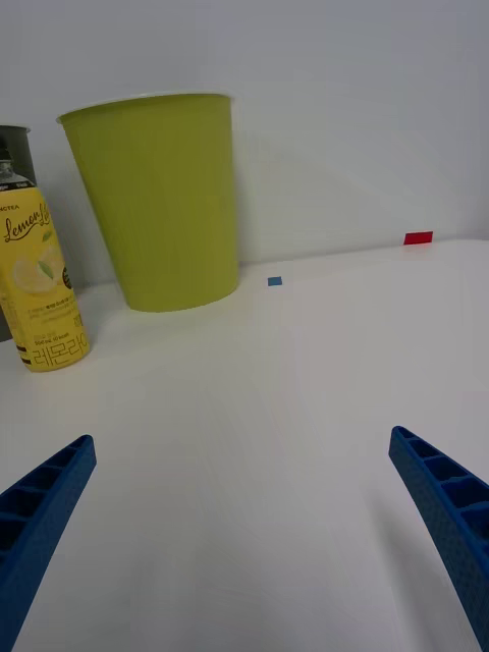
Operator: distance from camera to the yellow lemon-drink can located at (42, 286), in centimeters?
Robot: It's about 34.8 cm away.
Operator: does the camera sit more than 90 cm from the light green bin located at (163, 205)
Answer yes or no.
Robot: no
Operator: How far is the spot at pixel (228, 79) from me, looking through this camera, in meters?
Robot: About 0.538 m from the camera.
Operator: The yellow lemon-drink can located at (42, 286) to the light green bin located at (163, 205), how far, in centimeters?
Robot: I'd say 15.7 cm.
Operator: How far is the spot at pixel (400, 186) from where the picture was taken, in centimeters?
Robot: Approximately 60.8 cm.
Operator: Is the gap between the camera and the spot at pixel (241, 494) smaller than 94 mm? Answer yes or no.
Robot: no
